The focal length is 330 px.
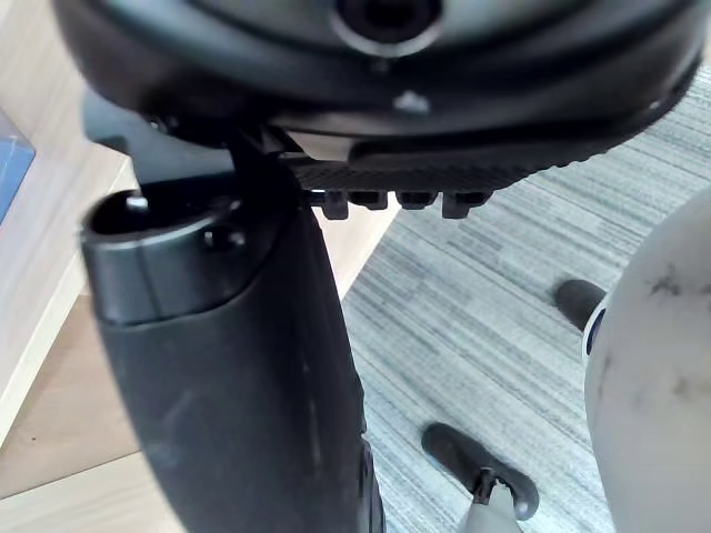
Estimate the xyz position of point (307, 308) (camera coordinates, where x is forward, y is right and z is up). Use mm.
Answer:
(66, -11, -7)

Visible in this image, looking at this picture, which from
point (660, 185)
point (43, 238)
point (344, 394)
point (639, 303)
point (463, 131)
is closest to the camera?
point (463, 131)

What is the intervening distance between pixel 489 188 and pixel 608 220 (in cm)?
60.0

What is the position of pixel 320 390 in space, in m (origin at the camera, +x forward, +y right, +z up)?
(0.069, -0.008, -0.024)

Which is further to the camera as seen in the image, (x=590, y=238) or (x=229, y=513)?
(x=590, y=238)

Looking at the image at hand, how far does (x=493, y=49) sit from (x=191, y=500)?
0.086 metres

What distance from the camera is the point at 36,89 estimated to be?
12.64 inches

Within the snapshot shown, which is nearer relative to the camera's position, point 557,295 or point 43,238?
point 43,238

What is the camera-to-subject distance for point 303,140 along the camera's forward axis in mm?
56

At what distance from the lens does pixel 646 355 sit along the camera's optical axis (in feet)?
0.344

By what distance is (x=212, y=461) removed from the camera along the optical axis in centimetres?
5.8

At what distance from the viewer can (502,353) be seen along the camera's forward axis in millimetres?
583

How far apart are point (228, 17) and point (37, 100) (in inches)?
16.92

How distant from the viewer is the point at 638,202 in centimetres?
53.6

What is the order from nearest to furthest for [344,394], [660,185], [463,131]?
[463,131], [344,394], [660,185]

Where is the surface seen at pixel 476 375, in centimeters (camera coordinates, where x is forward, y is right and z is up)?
(59.4, 20.2, -18.2)

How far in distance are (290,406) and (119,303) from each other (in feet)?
0.104

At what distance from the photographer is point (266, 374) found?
0.182ft

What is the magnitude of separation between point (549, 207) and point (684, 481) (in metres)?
0.581

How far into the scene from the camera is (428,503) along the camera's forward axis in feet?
1.948

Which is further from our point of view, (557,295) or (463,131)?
(557,295)

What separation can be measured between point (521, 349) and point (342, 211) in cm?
55.8

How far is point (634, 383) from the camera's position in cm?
10.6
